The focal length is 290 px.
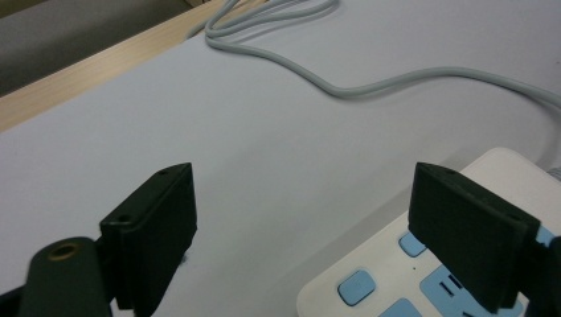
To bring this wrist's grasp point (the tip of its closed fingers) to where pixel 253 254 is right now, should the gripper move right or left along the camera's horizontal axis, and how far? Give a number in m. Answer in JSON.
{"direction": "left", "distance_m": 0.027}

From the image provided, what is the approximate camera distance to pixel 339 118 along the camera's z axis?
0.802 ft

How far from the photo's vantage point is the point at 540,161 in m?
0.204

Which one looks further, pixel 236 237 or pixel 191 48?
pixel 191 48

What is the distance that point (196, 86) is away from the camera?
28.3cm

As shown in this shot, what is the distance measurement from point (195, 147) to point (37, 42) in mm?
1624

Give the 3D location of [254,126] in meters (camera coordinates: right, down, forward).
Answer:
(-0.022, -0.028, 0.248)

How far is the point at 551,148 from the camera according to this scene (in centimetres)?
20.9

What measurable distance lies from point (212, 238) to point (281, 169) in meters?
0.071

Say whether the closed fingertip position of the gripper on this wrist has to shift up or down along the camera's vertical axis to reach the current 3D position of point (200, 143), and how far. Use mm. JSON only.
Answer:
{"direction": "up", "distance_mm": 21}

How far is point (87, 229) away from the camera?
210mm

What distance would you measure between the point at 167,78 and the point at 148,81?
19 mm

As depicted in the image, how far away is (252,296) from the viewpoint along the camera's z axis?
17.5 centimetres

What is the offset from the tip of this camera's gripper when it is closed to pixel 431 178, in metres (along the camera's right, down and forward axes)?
(0.036, -0.001, -0.027)

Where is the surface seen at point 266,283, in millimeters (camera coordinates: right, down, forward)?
(-9, 78, 178)

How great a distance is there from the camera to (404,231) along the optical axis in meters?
0.160

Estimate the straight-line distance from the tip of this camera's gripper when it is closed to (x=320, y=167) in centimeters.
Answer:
10.8

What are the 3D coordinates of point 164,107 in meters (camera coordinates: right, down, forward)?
(-0.110, -0.048, 0.271)

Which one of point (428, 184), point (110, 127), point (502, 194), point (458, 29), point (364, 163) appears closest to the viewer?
point (428, 184)

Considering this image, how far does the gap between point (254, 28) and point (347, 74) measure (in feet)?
0.425

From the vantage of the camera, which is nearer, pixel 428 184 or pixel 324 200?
pixel 428 184

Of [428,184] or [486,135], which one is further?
[486,135]

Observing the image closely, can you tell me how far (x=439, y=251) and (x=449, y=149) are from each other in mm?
158

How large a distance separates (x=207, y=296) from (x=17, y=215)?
0.559 ft

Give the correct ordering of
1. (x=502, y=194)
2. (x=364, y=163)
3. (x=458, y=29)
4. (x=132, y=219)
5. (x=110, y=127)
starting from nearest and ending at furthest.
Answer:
(x=132, y=219), (x=502, y=194), (x=364, y=163), (x=110, y=127), (x=458, y=29)

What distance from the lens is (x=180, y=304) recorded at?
17.6 cm

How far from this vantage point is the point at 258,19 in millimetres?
332
